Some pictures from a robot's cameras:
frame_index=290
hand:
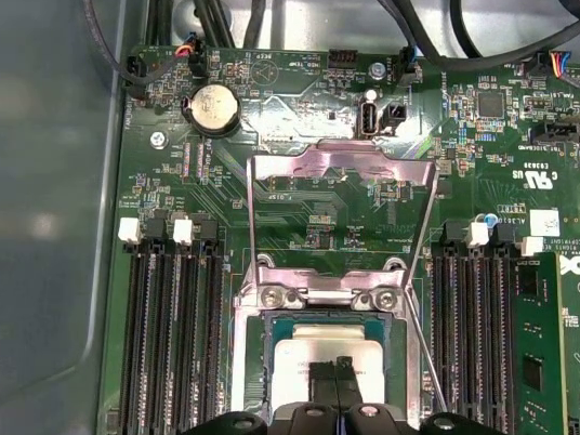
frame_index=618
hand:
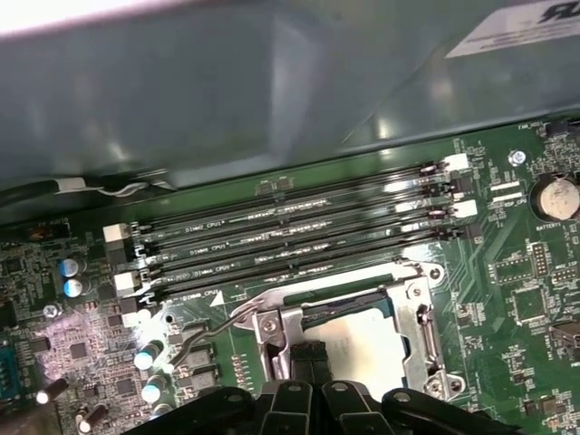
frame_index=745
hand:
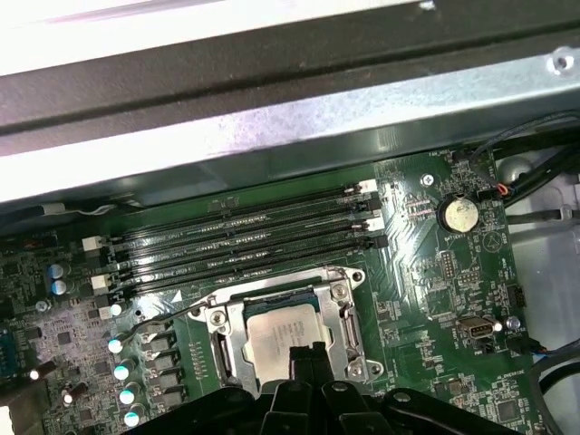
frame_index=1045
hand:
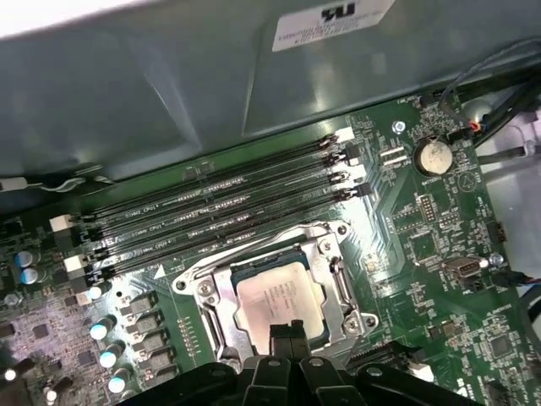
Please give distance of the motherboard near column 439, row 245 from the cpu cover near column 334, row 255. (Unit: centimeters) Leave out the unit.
6.8

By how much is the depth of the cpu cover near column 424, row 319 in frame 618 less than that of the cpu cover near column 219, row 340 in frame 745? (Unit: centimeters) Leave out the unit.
3.6

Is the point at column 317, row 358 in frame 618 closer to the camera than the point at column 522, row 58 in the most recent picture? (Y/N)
Y

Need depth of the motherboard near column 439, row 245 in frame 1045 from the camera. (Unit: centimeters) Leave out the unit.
20.0

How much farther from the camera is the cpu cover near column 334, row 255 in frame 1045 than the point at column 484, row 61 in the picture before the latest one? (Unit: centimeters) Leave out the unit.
12.8

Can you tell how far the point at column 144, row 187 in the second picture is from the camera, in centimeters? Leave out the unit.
14.5

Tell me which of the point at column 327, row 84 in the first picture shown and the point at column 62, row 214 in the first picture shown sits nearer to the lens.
point at column 62, row 214 in the first picture shown

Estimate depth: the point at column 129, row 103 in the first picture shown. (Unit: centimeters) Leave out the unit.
18.9

